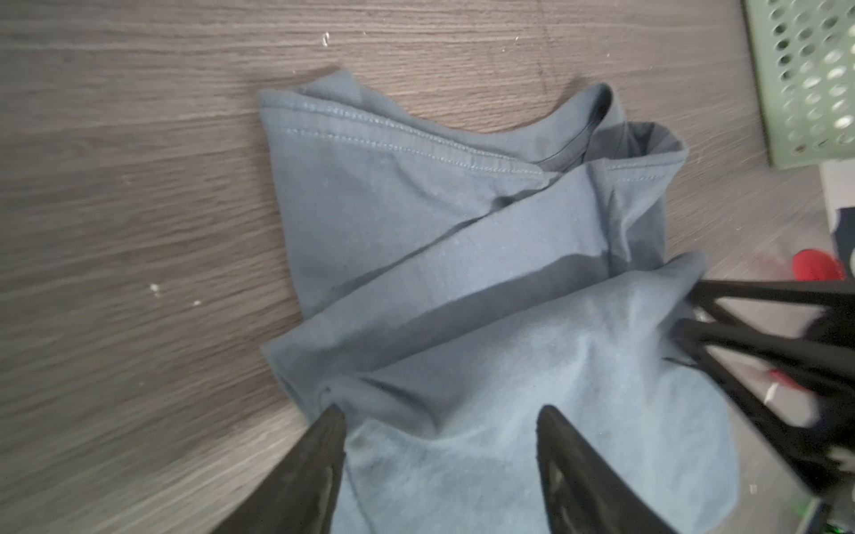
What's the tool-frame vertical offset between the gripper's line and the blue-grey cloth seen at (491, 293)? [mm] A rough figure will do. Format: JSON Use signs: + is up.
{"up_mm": 8}
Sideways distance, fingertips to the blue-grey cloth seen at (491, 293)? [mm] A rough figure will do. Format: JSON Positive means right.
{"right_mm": 28}
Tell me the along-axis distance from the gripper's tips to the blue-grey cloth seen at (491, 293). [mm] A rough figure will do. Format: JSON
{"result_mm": 59}
